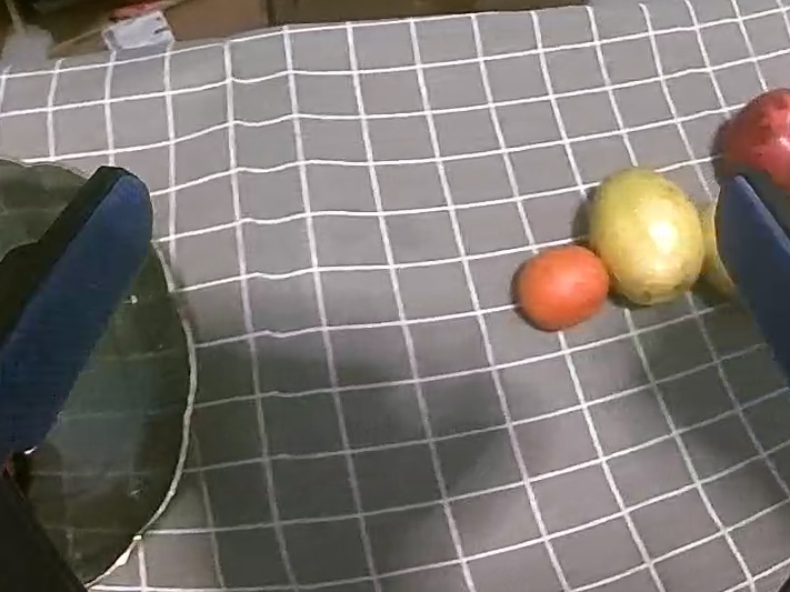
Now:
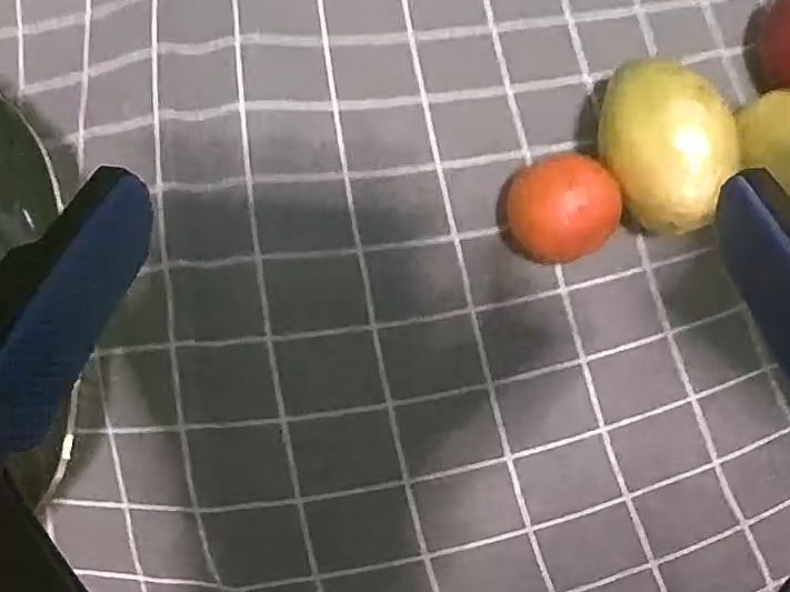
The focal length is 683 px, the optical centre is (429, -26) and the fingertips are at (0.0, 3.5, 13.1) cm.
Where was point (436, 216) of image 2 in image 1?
[463, 296]
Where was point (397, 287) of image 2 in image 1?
[434, 353]
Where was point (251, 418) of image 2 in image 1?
[324, 449]
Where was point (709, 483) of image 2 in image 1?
[691, 500]
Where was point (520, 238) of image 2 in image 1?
[529, 310]
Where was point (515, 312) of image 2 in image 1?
[527, 370]
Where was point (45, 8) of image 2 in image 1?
[133, 133]
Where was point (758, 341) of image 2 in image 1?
[726, 389]
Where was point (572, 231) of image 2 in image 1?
[571, 302]
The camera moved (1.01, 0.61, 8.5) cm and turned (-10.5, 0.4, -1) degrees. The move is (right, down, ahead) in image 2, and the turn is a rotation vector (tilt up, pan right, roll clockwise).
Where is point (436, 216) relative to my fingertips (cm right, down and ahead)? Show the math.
In image 1: (463, 296)
Lens distortion: too large to triangulate
Depth ≈ 27.5 cm
Right of the camera ≈ 0.3 cm
Down from the camera ≈ 10.2 cm
From the fingertips = (right, down, depth) − fingertips = (0.3, 10.2, 27.5) − (0.0, 3.5, 13.1) = (0.3, 6.7, 14.4) cm
Between the fingers? no
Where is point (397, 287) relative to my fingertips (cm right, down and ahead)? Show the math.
In image 1: (434, 353)
Lens distortion: too large to triangulate
Depth ≈ 25.2 cm
Right of the camera ≈ -1.3 cm
Down from the camera ≈ 12.5 cm
From the fingertips = (right, down, depth) − fingertips = (-1.3, 12.5, 25.2) − (0.0, 3.5, 13.1) = (-1.3, 9.0, 12.1) cm
Between the fingers? no
